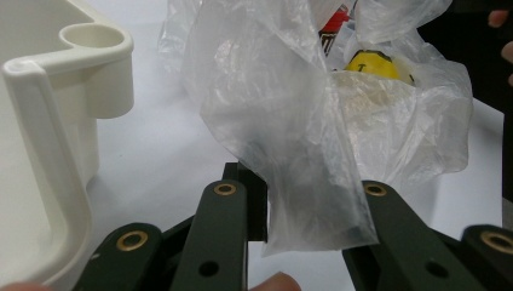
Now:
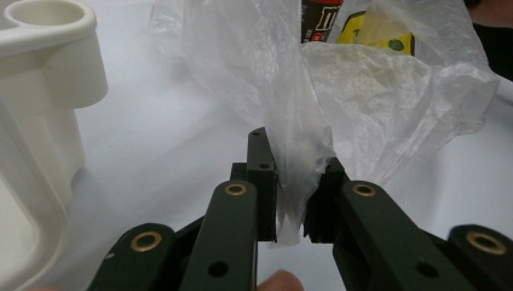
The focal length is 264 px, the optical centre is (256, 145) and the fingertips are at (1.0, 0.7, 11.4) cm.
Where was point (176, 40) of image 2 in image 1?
[181, 61]
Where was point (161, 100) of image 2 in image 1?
[167, 113]
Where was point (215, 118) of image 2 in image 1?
[218, 132]
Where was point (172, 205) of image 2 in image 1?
[179, 212]
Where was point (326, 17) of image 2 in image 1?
[324, 43]
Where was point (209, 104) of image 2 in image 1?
[212, 119]
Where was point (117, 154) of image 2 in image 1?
[128, 163]
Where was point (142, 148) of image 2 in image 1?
[151, 158]
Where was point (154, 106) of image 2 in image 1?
[160, 119]
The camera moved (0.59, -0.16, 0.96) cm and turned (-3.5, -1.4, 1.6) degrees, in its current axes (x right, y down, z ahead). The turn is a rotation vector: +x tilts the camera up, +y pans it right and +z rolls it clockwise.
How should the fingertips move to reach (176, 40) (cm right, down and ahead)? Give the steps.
In image 1: (181, 61)
Lens distortion: small
Without the rotation = (181, 61) rotated by (3.5, 1.4, -1.6) degrees = (184, 46)
Parallax in x = 184 − 176 = 8 px, too small to triangulate
Depth ≈ 20.4 cm
Right of the camera = (x − centre x) × depth ÷ focal length = (176 − 256) × 20.4 ÷ 264 = -6.2 cm
Down from the camera = (y − centre y) × depth ÷ focal length = (40 − 145) × 20.4 ÷ 264 = -8.1 cm
Offset = (right, down, depth) − fingertips = (-6.2, -8.1, 20.4) − (1.0, 0.7, 11.4) = (-7.2, -8.8, 9.0) cm
Is that point where the fingertips would close? no
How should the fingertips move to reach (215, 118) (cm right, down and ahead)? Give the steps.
In image 1: (218, 132)
Lens distortion: small
Without the rotation = (218, 132) rotated by (3.5, 1.4, -1.6) degrees = (224, 117)
Parallax in x = 224 − 215 = 9 px, too small to triangulate
Depth ≈ 17.4 cm
Right of the camera = (x − centre x) × depth ÷ focal length = (215 − 256) × 17.4 ÷ 264 = -2.7 cm
Down from the camera = (y − centre y) × depth ÷ focal length = (118 − 145) × 17.4 ÷ 264 = -1.8 cm
Offset = (right, down, depth) − fingertips = (-2.7, -1.8, 17.4) − (1.0, 0.7, 11.4) = (-3.7, -2.5, 6.0) cm
Is that point where the fingertips would close? no
